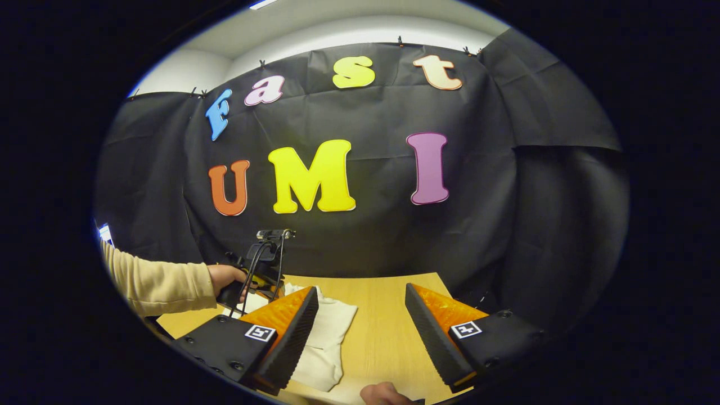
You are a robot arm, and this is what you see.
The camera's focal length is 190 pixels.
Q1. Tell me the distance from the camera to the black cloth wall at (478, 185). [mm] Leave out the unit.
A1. 689

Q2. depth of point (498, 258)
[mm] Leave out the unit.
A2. 740

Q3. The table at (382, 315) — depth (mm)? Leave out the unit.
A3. 535

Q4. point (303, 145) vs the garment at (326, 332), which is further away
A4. point (303, 145)

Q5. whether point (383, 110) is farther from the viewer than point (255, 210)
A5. Nope

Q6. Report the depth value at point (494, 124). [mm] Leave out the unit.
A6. 615

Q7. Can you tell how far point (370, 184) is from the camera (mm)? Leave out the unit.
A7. 734

